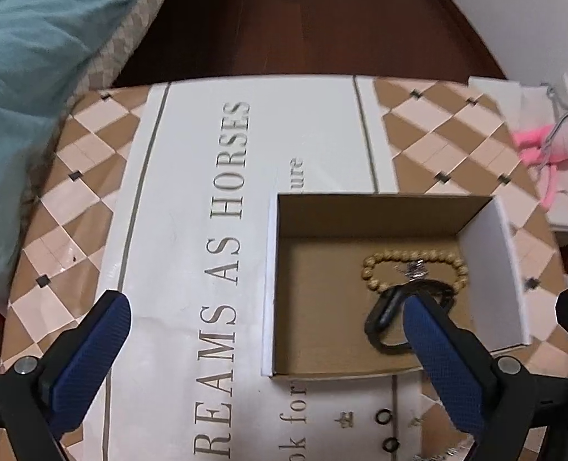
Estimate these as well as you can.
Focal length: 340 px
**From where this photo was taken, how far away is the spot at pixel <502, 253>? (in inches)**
8.7 inches

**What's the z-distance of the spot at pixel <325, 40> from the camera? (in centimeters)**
111.2 centimeters

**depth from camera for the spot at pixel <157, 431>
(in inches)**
8.6 inches

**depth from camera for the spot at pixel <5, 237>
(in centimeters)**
25.2 centimeters

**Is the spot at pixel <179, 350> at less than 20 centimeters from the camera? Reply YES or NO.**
NO

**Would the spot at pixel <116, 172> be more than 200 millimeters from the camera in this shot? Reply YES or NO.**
YES

